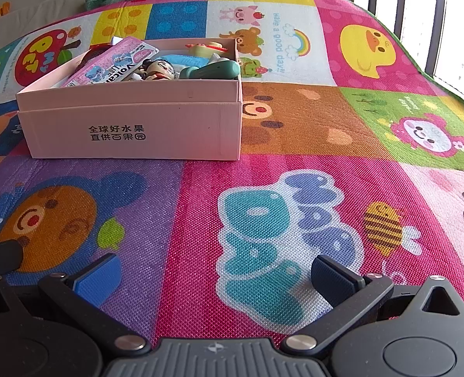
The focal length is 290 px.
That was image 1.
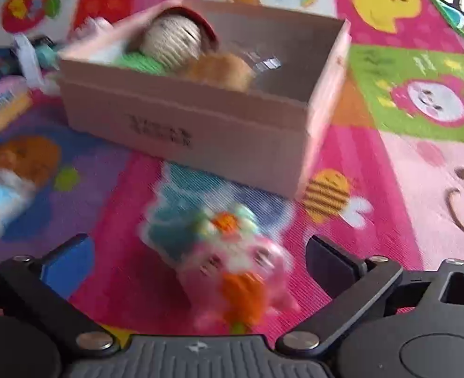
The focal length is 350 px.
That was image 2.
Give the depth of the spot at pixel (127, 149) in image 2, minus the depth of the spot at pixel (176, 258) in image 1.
99 millimeters
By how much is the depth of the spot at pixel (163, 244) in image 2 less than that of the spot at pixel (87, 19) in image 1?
227 millimeters
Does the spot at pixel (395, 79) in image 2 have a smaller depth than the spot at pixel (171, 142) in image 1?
no
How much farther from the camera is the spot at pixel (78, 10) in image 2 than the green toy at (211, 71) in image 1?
248 millimeters
